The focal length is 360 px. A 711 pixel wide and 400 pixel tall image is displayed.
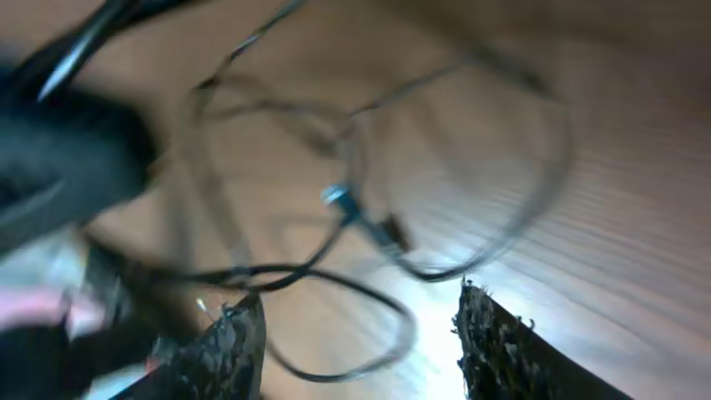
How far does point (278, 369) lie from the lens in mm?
329

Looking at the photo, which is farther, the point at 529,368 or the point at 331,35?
the point at 331,35

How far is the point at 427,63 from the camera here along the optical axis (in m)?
0.237

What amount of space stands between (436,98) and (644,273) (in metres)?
0.148

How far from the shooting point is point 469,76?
0.221m

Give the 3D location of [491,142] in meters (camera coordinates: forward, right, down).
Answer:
(0.215, 0.083, -0.033)

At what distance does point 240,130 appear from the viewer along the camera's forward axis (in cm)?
35.2

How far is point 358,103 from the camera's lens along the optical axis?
0.270 metres

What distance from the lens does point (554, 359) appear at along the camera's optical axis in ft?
0.206

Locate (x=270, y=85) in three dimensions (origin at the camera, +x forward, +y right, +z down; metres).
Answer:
(0.326, -0.074, -0.103)

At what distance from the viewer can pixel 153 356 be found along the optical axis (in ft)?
1.302

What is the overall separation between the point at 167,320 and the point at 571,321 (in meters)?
0.412

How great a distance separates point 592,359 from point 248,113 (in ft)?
1.052

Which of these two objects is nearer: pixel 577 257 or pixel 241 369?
pixel 241 369

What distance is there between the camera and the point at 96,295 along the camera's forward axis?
460 millimetres

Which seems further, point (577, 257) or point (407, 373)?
point (407, 373)

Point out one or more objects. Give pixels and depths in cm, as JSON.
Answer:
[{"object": "small plug", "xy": [338, 199], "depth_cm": 28.3}]

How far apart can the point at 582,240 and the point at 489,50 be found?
12.0 cm
